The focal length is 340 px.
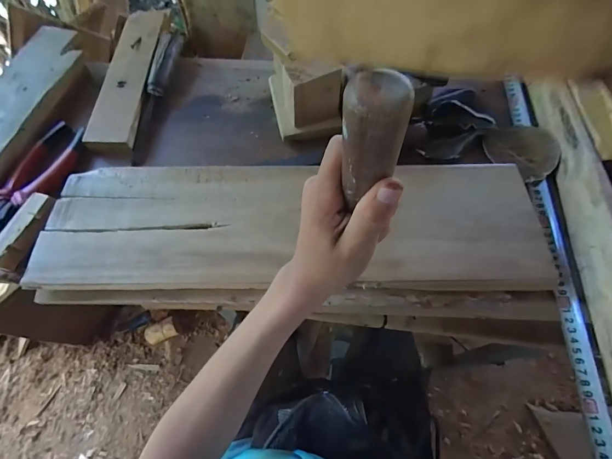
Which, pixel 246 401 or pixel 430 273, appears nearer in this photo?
pixel 246 401

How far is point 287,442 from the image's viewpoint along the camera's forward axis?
1.193 ft

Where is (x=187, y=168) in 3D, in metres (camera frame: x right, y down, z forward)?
(-0.143, -0.072, 0.410)

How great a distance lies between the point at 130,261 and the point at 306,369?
816 millimetres

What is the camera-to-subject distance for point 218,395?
25.1 cm

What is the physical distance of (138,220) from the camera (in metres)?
0.38

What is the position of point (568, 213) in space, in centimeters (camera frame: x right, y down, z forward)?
(31.1, -1.8, 40.5)

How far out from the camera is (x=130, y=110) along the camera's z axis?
46.1 cm

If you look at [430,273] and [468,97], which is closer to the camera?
[430,273]

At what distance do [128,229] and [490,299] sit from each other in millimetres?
393

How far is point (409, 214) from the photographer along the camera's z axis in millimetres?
379

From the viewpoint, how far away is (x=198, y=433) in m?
0.25

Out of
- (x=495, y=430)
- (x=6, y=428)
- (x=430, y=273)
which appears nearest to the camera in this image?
(x=430, y=273)

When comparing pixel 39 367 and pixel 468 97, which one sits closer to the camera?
pixel 468 97

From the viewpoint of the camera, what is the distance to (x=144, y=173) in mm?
406

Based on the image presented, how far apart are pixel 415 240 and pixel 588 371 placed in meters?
0.20

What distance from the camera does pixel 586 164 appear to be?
39.8 centimetres

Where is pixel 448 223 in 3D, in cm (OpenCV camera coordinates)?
(15.7, -0.6, 37.7)

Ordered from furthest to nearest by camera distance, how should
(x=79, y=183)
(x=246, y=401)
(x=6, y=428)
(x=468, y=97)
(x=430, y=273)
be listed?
(x=6, y=428)
(x=468, y=97)
(x=79, y=183)
(x=430, y=273)
(x=246, y=401)

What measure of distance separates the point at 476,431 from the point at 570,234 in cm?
79.3

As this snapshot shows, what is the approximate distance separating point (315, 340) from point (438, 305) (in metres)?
0.77

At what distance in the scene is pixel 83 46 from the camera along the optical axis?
21.42 inches

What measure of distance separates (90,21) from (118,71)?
23.7 cm
